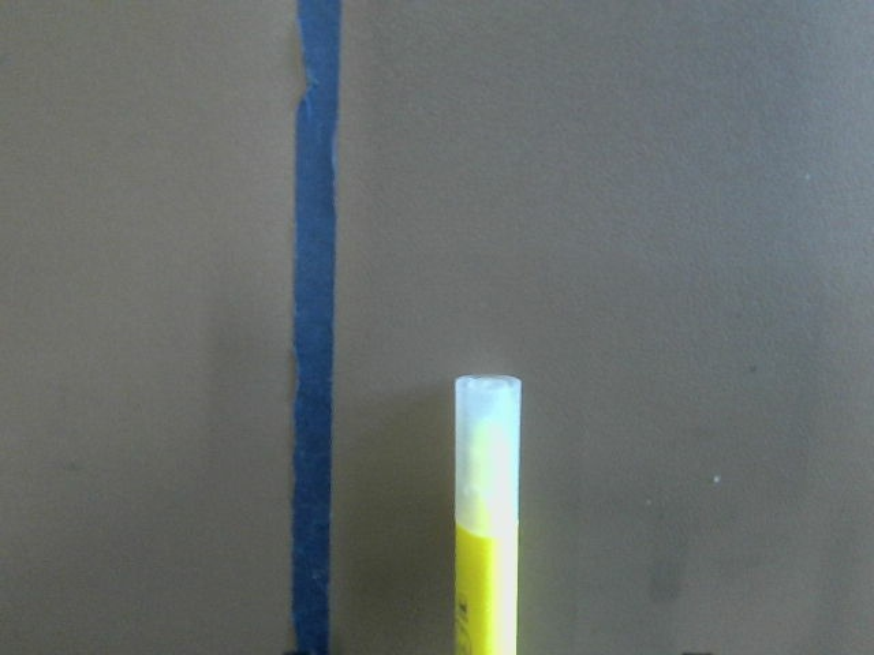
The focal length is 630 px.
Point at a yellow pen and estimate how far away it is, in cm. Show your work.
Location: (486, 399)
Edge pixels: (455, 515), (518, 515)
Span in the image = 518 - 455 = 63 px
Real span ≈ 1.6 cm
Distance from the camera = focal length × real span / span in the image = 630 × 1.6 / 63 = 16.0 cm
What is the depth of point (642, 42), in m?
0.147
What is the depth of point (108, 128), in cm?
15.1
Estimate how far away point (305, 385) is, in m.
0.160
